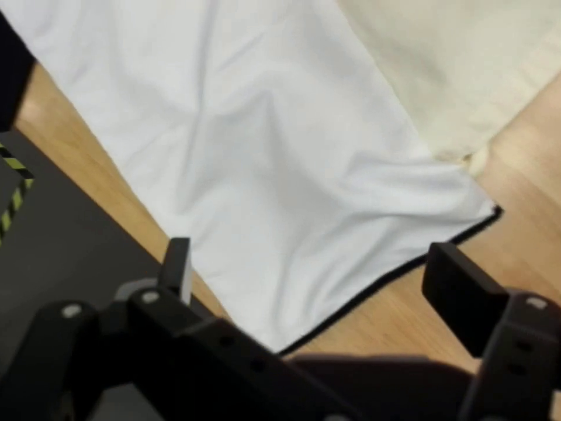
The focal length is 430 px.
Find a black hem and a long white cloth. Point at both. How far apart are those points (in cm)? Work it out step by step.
Black hem: pixel (377, 283), depth ≈ 41.9 cm
Long white cloth: pixel (255, 147), depth ≈ 43.5 cm
Offset across the image ≈ 18.0 cm
Depth offset = 43.5 - 41.9 = 1.6 cm
Total distance = sqrt(offset across the image^2 + depth offset^2) = sqrt(18.0^2 + 1.6^2) = 18.1 cm
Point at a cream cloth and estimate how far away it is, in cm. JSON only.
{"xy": [465, 70], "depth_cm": 34.4}
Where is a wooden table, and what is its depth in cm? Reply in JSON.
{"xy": [558, 152], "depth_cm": 34.4}
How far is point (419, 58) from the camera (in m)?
0.358
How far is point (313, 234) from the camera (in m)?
0.439
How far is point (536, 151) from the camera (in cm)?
35.0
